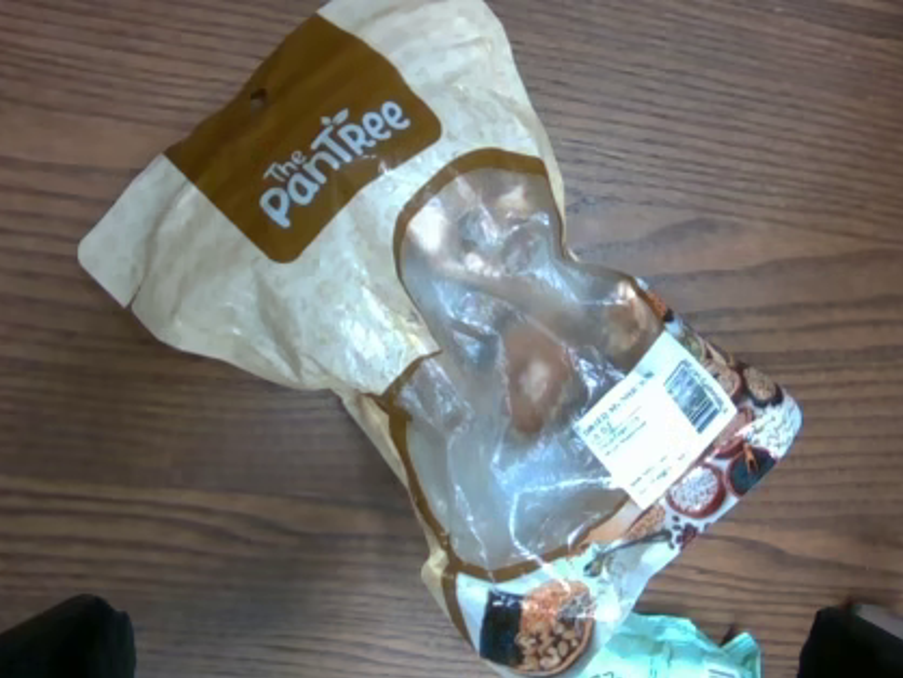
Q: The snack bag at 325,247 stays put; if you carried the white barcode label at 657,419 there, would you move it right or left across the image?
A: left
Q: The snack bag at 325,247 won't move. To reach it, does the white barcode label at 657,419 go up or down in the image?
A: up
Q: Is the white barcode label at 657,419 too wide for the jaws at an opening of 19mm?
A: yes
